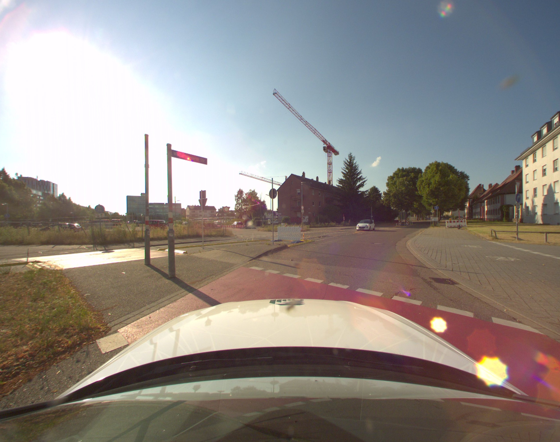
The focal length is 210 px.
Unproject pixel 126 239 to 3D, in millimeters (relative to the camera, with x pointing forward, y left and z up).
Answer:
(15293, 11525, -1438)

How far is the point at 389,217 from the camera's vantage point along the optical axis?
71562 mm

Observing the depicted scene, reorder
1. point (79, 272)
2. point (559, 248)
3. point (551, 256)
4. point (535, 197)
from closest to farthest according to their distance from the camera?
point (79, 272)
point (551, 256)
point (559, 248)
point (535, 197)

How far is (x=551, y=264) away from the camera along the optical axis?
6.52 meters

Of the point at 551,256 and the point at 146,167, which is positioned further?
the point at 551,256

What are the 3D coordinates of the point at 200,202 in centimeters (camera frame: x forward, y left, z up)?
(1194, 476, 99)

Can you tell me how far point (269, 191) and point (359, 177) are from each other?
161 feet

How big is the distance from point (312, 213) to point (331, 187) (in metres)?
20.7

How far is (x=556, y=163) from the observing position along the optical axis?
2676 cm

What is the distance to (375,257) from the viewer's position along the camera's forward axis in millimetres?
8194

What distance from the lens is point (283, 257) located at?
8389mm

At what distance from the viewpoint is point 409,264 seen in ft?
23.0

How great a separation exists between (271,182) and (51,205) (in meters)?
94.8

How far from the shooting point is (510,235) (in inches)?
608

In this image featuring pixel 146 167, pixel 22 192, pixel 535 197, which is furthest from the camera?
pixel 22 192

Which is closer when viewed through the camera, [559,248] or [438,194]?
[559,248]

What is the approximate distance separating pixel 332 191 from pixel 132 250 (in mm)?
55698

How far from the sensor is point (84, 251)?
11.9m

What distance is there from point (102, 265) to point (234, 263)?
456 cm

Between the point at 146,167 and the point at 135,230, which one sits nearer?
the point at 146,167

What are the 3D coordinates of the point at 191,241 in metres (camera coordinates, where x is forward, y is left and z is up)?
(15.74, 6.91, -1.61)

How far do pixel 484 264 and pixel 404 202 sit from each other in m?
57.5

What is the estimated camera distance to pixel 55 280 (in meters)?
4.85
